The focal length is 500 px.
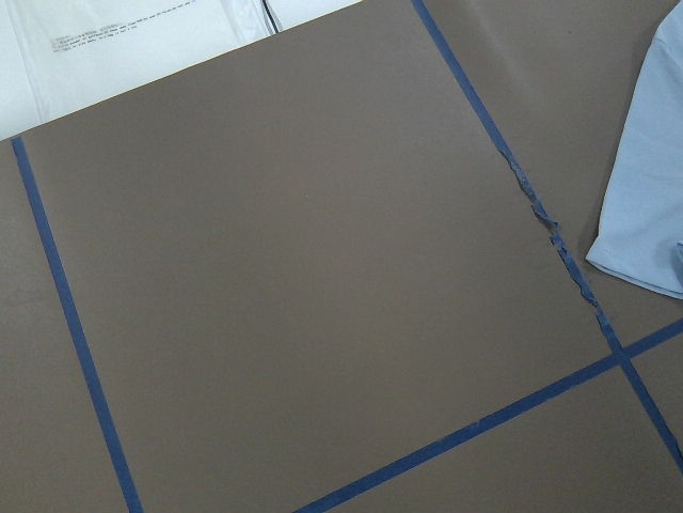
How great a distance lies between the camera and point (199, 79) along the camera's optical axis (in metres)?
0.470

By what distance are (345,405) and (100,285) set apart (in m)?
0.230

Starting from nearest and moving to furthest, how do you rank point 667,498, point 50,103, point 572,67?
1. point 667,498
2. point 572,67
3. point 50,103

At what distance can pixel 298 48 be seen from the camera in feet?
1.571

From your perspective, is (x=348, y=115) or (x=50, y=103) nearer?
(x=348, y=115)

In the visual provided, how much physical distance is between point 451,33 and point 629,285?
28.6 centimetres

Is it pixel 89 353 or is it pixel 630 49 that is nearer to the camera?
pixel 89 353

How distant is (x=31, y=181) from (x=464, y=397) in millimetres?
423

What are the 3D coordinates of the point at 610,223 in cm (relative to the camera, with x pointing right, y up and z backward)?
(23.7, 3.1, -43.6)

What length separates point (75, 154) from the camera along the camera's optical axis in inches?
17.78

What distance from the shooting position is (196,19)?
605 mm

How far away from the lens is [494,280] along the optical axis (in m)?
0.425

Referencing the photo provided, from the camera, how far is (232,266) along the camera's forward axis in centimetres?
42.8

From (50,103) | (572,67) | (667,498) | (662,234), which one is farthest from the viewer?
(50,103)

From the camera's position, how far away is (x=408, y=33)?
483mm

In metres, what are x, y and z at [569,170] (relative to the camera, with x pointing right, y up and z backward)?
(0.206, 0.081, -0.450)

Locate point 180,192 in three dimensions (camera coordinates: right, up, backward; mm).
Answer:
(-144, 59, -443)

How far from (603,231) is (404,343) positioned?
0.660ft

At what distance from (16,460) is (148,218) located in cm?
21.8

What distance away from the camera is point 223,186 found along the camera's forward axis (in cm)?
44.5

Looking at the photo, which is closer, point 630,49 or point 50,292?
point 50,292

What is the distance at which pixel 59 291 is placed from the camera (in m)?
0.422

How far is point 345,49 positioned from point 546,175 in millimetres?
224
